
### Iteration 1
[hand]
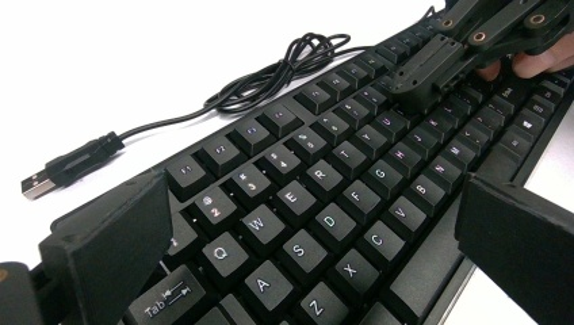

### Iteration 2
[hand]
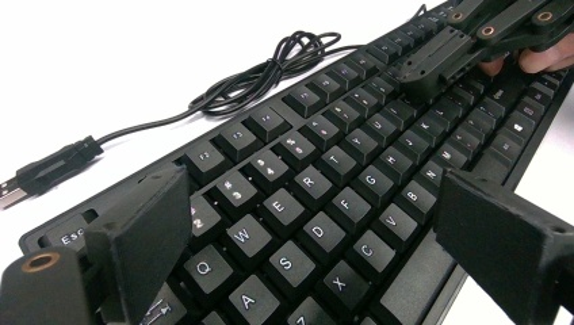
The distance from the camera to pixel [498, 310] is 12.8 cm.
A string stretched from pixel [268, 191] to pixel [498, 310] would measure 11.4 cm.
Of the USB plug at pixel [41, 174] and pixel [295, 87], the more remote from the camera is pixel [295, 87].
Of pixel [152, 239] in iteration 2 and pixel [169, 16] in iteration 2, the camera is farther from pixel [169, 16] in iteration 2.
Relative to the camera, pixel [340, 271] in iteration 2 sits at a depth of 11.1 cm.
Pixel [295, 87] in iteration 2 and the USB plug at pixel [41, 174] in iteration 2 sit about 13.2 cm from each other.
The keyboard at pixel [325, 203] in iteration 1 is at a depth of 13.5 cm.
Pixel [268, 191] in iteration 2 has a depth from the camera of 13.0 cm.
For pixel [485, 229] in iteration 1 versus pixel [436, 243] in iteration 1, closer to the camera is pixel [485, 229] in iteration 1.
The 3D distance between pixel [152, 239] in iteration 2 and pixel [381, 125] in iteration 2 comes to 13.0 cm.
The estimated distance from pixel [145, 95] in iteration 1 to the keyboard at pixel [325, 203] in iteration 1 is 13.4 cm.
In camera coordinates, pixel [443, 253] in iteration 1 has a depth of 12.3 cm.
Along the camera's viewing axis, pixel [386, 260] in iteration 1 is 11.8 cm out.
